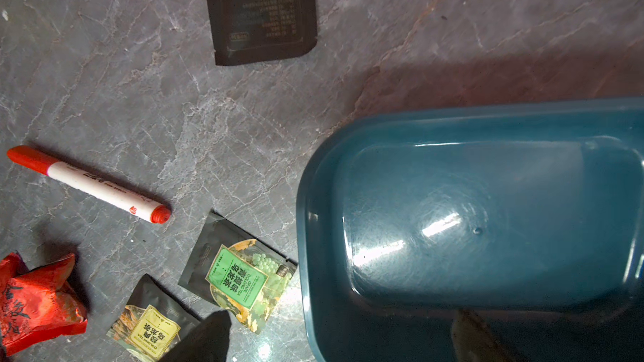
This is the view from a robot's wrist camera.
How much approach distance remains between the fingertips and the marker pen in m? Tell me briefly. 0.111m ahead.
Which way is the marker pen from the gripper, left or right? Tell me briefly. Left, no doubt.
